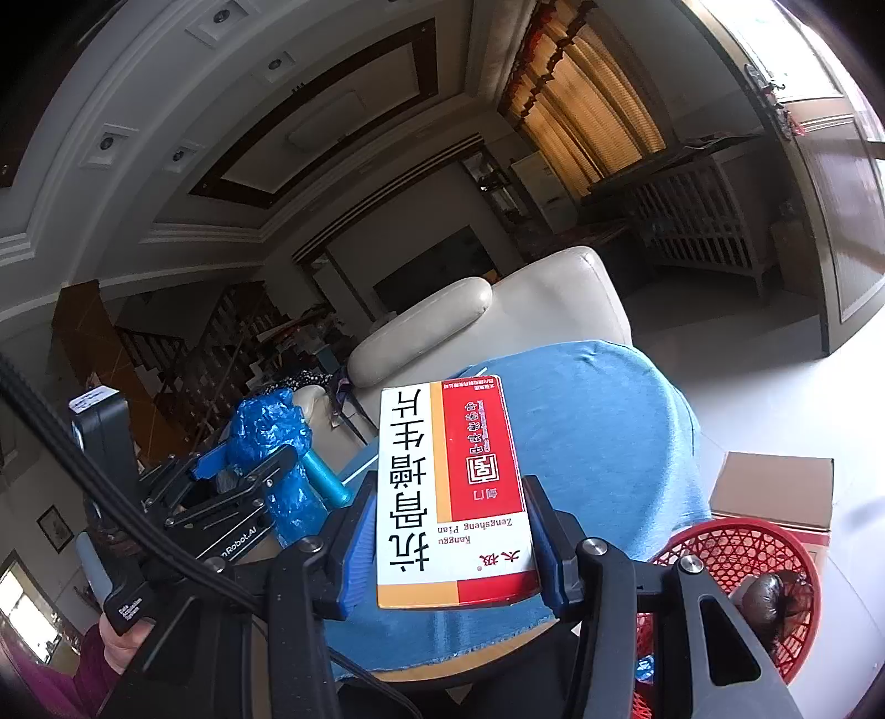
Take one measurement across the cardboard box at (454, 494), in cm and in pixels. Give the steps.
Actual size ≈ 4.5 cm
Opposite edges: (378, 503), (521, 487)
Size in pixels = √((521 - 378)² + (503 - 487)²) = 144 px
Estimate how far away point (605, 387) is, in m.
0.581
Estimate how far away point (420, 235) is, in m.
4.611
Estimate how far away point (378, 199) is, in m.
4.307
